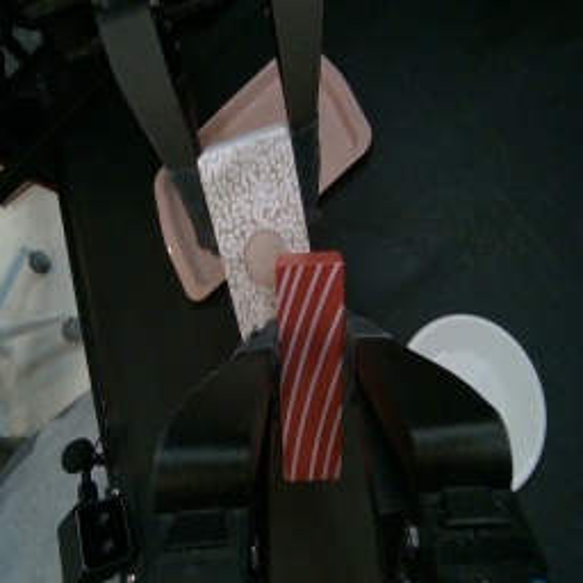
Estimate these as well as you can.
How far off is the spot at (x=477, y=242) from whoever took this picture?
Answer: 28.7cm.
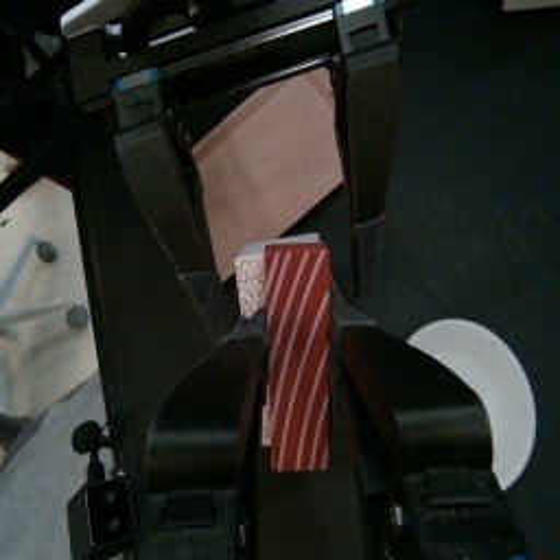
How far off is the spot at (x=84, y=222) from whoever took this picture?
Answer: 46.3cm.
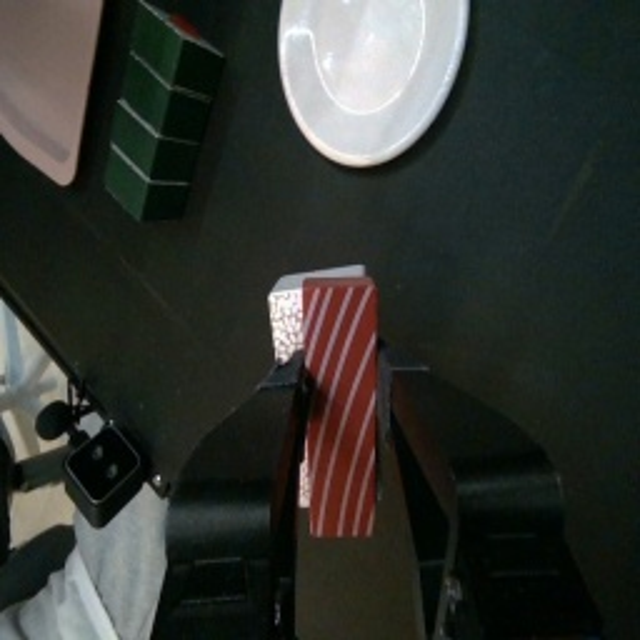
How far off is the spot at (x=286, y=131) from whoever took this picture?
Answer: 22.8cm.
